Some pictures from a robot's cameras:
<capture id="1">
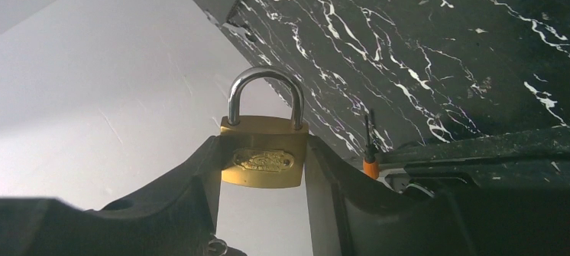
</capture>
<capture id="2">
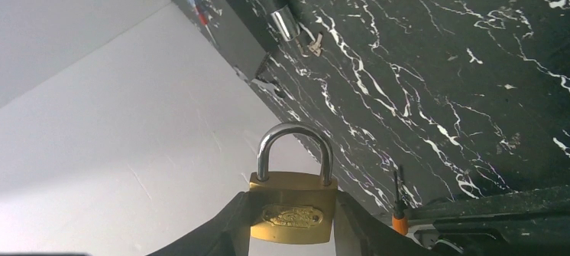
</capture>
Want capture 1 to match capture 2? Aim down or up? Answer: Up.
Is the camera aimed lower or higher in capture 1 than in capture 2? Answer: Lower.
